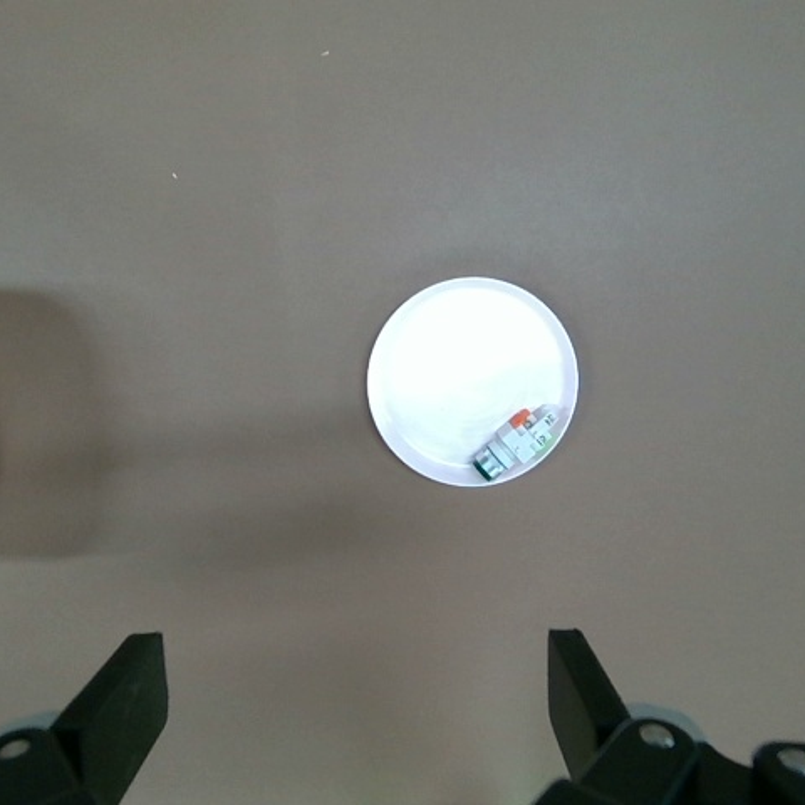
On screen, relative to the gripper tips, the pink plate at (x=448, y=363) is higher.
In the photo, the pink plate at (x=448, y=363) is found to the right of the gripper.
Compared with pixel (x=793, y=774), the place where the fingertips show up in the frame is higher.
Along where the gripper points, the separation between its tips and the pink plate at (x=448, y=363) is 42 centimeters.
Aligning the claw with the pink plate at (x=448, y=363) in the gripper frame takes 6 centimeters to the right and 5 centimeters up.
